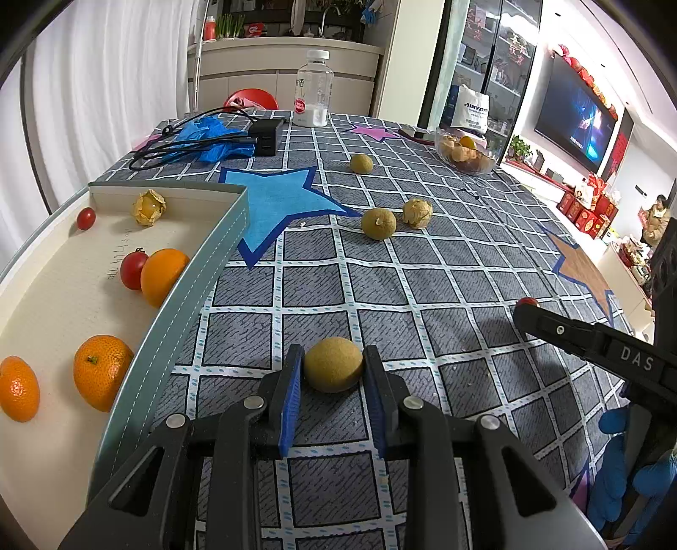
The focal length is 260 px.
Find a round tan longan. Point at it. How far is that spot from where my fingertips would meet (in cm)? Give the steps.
Where the fingertips would meet: at (331, 356), depth ~ 13.1 cm
Round tan longan: at (333, 370), depth ~ 10.4 cm
Ahead = object depth - fingertip depth = 10.4 - 13.1 = -2.7 cm
Right of the fingertips ~ 0.1 cm
Down from the fingertips ~ -0.1 cm
Distance = sqrt(ahead**2 + right**2 + down**2) = sqrt((-2.7)**2 + 0.1**2 + (-0.1)**2) = 2.7 cm
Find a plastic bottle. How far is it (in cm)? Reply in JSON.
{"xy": [313, 89], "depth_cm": 36.7}
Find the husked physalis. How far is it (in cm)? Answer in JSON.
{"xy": [149, 207], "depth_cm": 16.7}
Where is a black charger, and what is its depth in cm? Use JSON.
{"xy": [267, 138], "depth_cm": 27.9}
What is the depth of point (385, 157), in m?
0.344
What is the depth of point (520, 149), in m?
1.813
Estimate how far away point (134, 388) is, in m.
0.078
